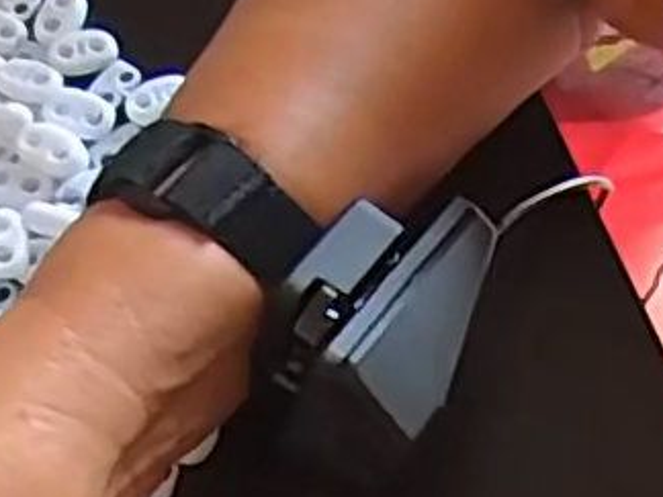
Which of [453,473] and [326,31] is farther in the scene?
[453,473]

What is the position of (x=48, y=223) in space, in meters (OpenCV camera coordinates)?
(-0.085, -0.008, 0.357)

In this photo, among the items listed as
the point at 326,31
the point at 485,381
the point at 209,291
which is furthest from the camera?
the point at 485,381

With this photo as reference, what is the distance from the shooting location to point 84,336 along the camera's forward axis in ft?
0.776

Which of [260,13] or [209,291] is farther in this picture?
[260,13]

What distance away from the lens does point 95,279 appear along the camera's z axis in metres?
0.244

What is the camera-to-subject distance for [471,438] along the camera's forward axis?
0.392m

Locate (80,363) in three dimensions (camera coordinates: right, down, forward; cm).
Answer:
(-4.9, 2.2, 23.4)

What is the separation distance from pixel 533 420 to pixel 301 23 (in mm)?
169

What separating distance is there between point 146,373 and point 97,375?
0.43 inches

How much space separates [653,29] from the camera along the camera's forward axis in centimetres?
30.3

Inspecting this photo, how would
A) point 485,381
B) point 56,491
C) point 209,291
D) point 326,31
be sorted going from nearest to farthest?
point 56,491 → point 209,291 → point 326,31 → point 485,381

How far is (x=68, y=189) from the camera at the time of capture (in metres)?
0.366

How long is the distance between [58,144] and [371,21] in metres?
0.128

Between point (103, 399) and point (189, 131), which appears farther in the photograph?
point (189, 131)

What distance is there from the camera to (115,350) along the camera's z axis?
9.35 inches

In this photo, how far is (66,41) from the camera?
1.268 feet

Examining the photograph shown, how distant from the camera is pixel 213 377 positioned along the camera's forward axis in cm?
26.0

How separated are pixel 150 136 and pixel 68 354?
2.27 inches

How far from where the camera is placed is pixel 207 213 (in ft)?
0.827

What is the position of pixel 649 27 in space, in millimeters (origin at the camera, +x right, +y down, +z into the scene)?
(84, -58, 302)
